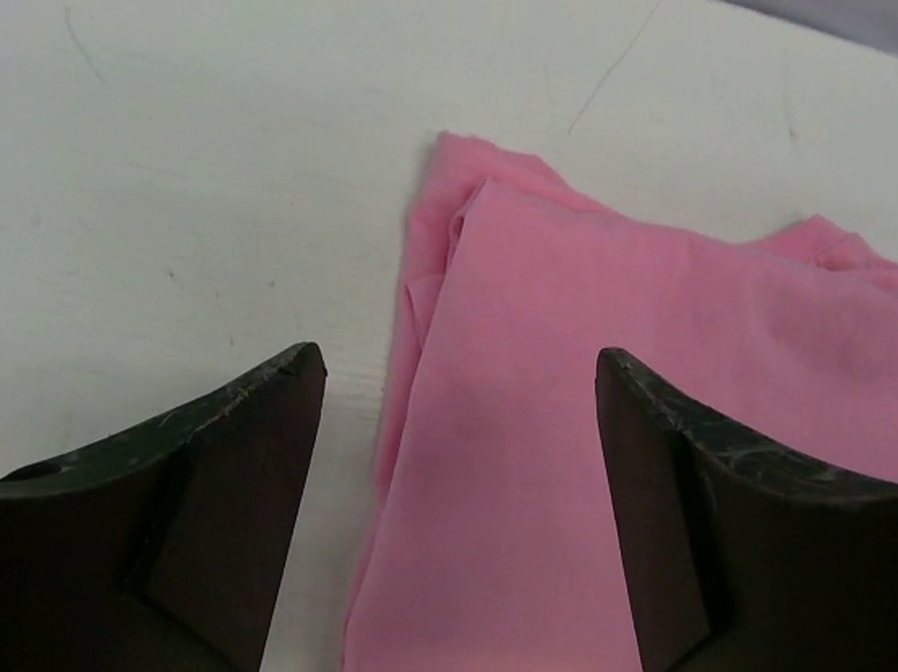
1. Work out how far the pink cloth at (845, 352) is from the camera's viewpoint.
0.245 m
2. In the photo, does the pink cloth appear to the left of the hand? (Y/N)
N
